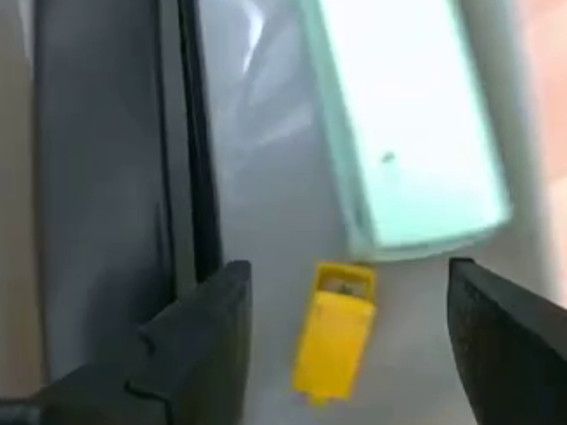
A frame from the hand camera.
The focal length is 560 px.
Along the camera's viewing axis, the surface at x=397, y=143 is 4.5 in out.
The direct distance between the surface at x=295, y=214 and the surface at x=397, y=143 works out to 2.4 in.
Between the surface at x=169, y=11 and the surface at x=295, y=214, the one that comes first in depth is the surface at x=169, y=11.
Looking through the camera, the surface at x=358, y=30 is about 4.6 in away.
Along the camera's viewing axis, the surface at x=111, y=58 is 4.8 in out.
From the lens, the surface at x=123, y=25 is about 4.8 in away.
From the viewpoint of this photo, the surface at x=134, y=98 is 4.8 in away.
